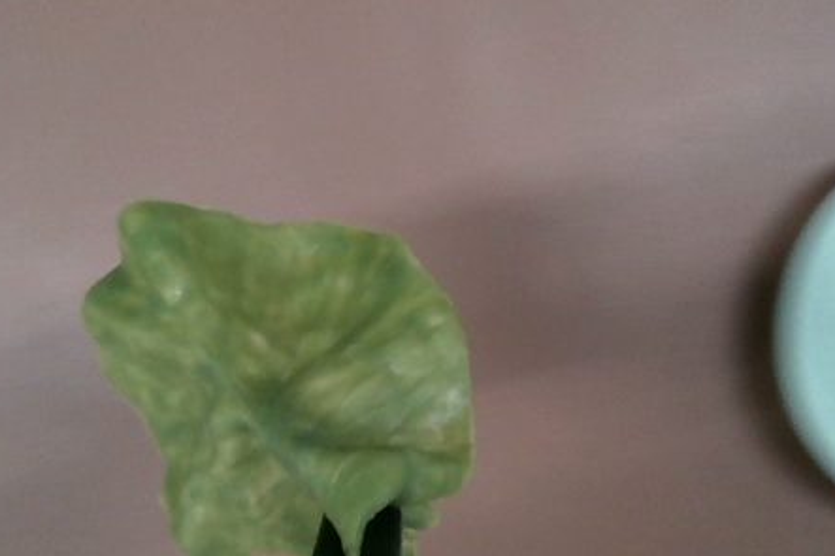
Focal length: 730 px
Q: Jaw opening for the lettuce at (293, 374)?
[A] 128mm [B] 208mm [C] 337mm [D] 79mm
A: D
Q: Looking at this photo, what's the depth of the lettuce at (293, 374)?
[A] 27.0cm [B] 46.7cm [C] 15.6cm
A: C
